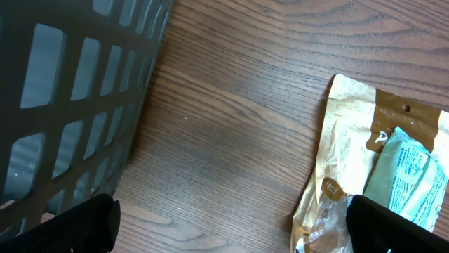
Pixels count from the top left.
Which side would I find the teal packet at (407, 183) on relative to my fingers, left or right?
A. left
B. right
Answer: B.
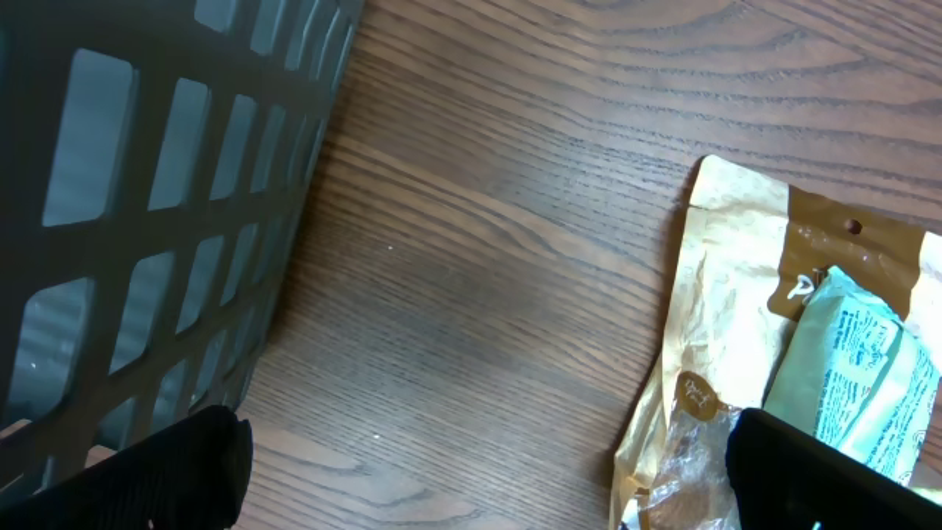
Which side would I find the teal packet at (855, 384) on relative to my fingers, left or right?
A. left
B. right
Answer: B.
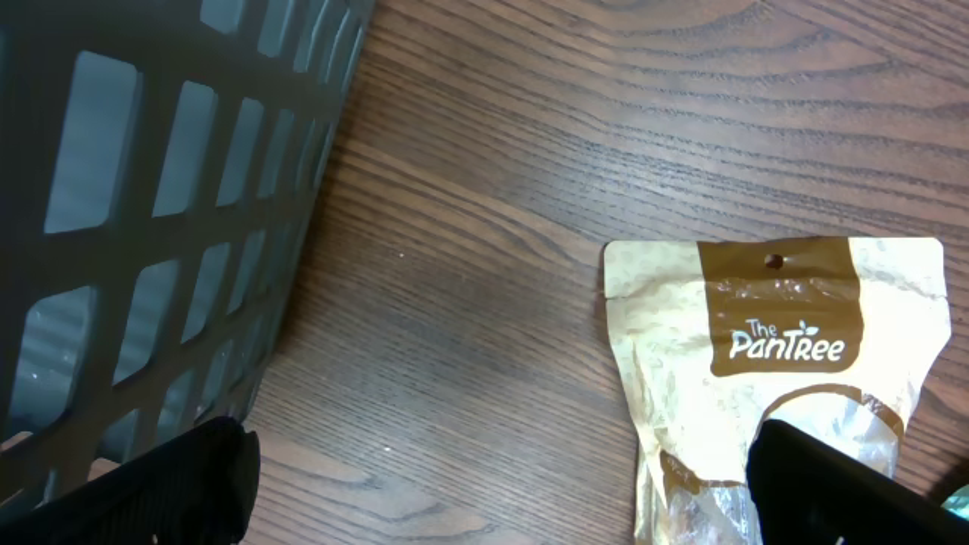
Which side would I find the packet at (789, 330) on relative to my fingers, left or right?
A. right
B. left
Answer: A.
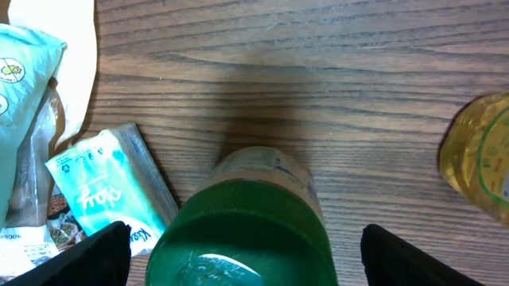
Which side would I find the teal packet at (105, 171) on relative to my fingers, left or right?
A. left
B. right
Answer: A.
